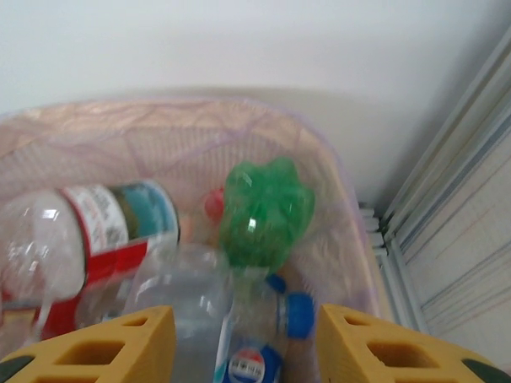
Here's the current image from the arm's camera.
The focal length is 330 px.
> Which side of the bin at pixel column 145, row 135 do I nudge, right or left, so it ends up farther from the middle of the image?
Right
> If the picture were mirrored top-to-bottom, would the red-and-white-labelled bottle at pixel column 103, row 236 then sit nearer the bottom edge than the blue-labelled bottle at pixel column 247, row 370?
Yes
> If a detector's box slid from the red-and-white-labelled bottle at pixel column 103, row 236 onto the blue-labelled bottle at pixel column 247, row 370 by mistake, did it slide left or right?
Right
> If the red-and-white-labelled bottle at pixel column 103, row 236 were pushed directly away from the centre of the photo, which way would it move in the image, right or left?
Left
